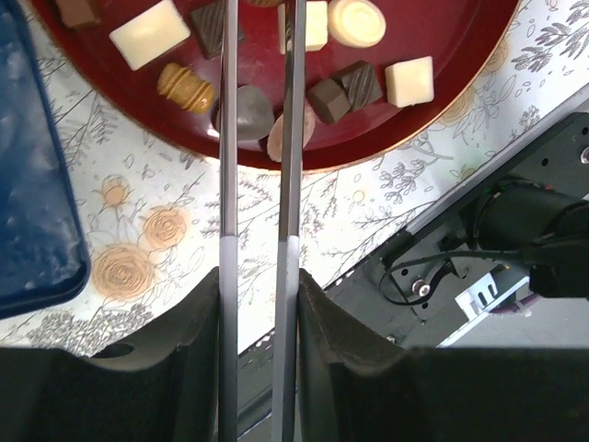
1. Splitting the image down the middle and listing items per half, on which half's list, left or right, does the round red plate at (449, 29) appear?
Right
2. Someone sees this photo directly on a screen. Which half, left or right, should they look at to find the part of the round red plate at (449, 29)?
Right
